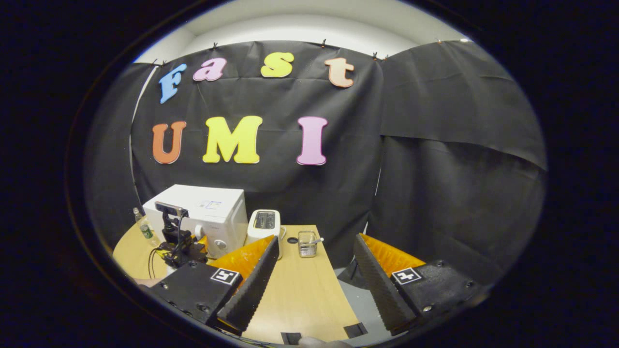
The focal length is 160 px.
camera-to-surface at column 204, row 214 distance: 42.8 centimeters
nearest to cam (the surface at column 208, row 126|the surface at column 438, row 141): the surface at column 438, row 141
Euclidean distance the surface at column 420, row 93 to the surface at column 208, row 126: 124.6 centimeters
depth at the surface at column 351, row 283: 103.1 centimeters
